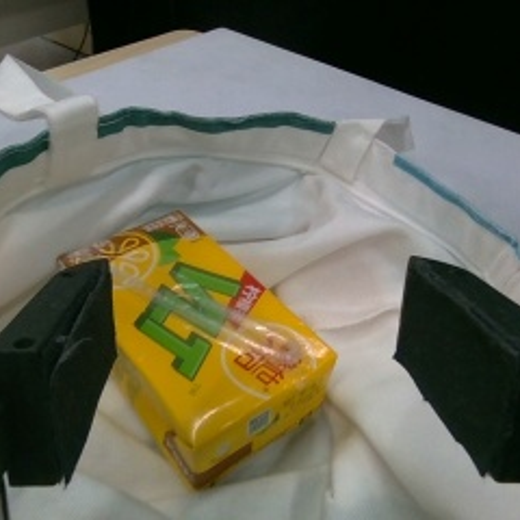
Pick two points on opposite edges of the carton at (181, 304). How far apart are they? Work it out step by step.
Actual size: about 10.8 cm
Opposite edges: (132, 231), (273, 439)
Size in pixels = sqrt((273 - 132)^2 + (439 - 231)^2) = 251 px
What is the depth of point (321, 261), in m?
0.23
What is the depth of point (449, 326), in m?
0.08
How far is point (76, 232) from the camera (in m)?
0.22
